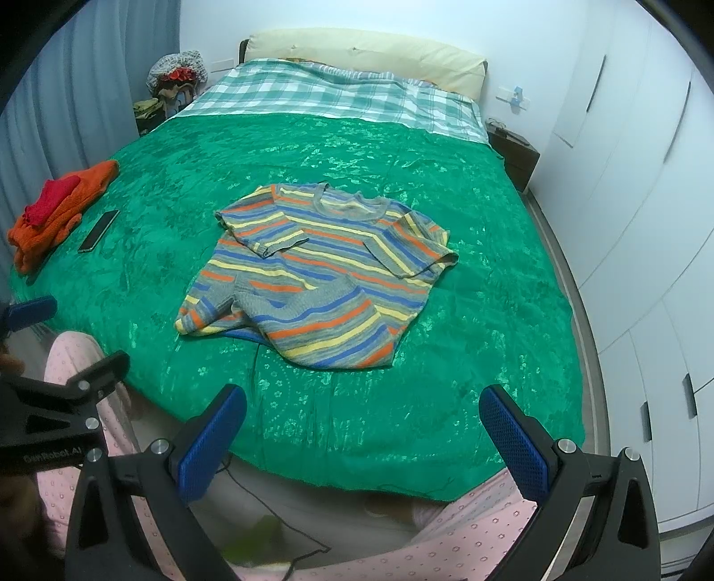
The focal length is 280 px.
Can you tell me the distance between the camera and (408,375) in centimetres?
31.4

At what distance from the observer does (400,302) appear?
37.3 centimetres

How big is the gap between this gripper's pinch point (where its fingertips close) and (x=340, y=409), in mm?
175

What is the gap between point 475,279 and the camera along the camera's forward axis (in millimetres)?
418

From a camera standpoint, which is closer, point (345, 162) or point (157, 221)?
point (157, 221)

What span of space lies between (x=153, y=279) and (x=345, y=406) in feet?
1.20

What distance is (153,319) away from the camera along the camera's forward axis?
12.48 inches

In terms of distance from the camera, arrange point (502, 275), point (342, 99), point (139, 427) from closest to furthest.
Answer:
point (502, 275)
point (139, 427)
point (342, 99)

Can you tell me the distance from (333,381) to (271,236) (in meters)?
0.26

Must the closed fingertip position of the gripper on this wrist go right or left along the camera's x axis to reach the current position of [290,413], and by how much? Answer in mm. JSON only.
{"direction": "left", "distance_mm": 75}

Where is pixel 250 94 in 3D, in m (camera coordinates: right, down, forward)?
(-0.628, -1.215, 1.146)

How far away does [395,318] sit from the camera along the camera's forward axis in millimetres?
352

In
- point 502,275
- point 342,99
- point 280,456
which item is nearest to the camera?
point 280,456

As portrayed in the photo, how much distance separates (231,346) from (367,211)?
0.34 m

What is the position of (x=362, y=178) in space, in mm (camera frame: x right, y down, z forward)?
(9, -295, 595)

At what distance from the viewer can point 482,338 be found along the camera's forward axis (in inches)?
13.78

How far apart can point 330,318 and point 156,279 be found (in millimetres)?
305

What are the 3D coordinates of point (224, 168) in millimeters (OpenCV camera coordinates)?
(-357, -361, 600)

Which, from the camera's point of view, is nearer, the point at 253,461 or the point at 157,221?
the point at 253,461

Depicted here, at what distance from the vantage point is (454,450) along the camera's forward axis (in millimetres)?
265

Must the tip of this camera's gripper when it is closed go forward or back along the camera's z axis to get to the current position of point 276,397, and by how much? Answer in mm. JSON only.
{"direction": "forward", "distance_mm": 153}

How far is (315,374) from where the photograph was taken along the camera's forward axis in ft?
1.00

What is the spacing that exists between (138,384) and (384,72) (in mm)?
1773

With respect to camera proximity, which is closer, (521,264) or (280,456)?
(280,456)

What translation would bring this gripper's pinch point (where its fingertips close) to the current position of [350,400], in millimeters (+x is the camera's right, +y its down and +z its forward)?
(-10, 70, 162)

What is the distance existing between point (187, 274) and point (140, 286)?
0.10m

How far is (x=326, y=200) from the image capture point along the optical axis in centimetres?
51.6
